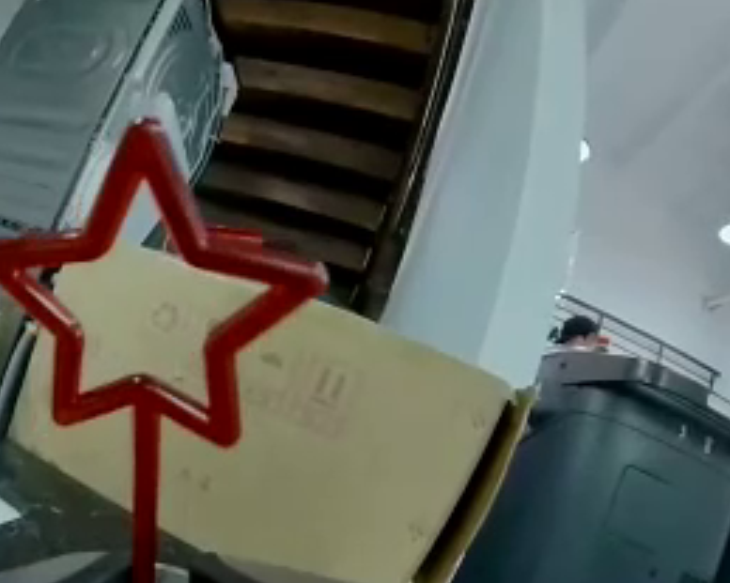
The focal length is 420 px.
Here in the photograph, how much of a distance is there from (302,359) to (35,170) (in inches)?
31.11

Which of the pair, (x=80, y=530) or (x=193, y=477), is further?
(x=193, y=477)

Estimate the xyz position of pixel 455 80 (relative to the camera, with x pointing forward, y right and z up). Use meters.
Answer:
(2.051, 0.463, 0.964)

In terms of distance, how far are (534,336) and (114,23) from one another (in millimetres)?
1092

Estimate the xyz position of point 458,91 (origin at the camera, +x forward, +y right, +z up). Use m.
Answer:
(2.067, 0.472, 0.915)

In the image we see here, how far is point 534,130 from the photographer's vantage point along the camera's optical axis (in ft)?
2.552

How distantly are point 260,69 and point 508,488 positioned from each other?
184.6 centimetres

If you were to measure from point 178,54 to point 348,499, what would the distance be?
1095mm

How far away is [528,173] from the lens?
0.755 meters

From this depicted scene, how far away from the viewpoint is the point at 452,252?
3.834 feet

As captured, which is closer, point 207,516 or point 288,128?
point 207,516

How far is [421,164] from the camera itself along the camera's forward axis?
7.681ft

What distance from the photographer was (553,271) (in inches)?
28.28

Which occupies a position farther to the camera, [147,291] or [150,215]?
[150,215]

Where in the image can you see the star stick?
(145, 516)

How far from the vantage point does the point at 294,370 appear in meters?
0.403

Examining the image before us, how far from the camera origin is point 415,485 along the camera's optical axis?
0.405 meters

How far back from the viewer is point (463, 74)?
202.3 centimetres
